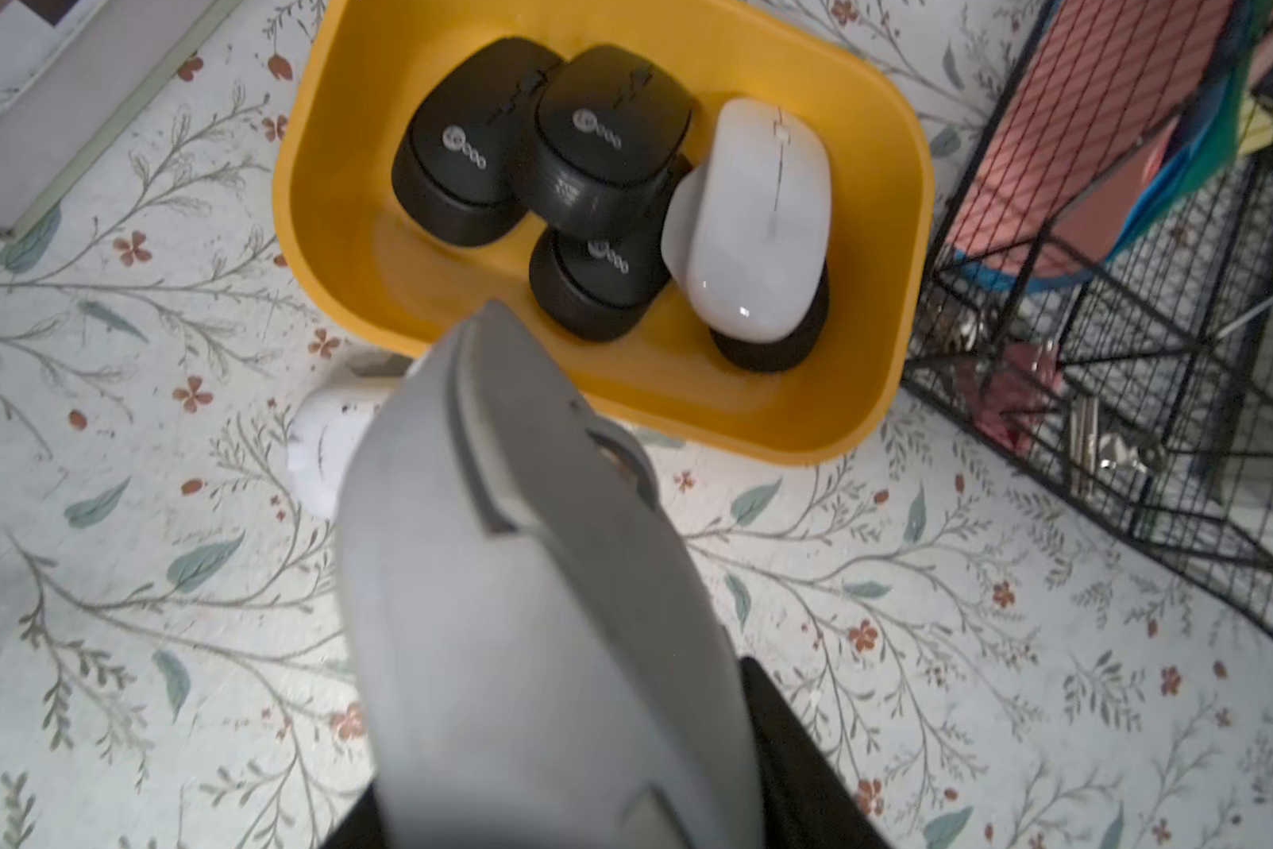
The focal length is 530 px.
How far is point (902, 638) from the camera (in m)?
0.286
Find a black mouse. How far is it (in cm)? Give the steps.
Position in the image: (453, 162)
Endpoints: (446, 242), (494, 42)
Size in pixels = √((494 − 446)² + (242 − 42)²) = 206 px
True size ≈ 8.7 cm
Distance = focal length × true size ÷ size in pixels = 530 × 8.7 ÷ 206 = 22.4 cm
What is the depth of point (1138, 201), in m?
0.209
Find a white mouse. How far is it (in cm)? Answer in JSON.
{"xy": [749, 215], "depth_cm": 21.7}
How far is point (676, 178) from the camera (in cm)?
24.8
